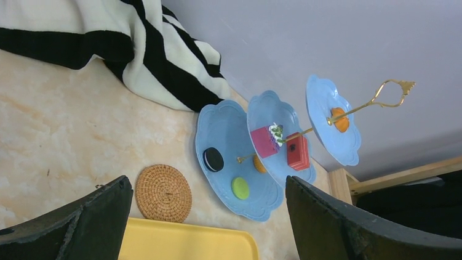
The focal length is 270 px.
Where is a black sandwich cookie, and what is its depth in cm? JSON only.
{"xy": [213, 159], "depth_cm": 49.5}
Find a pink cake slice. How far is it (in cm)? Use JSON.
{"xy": [267, 147], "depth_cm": 42.5}
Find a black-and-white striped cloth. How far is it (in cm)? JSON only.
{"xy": [61, 32], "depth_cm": 32.6}
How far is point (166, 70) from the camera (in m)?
0.449
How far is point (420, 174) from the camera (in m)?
0.760
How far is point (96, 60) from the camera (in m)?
0.415
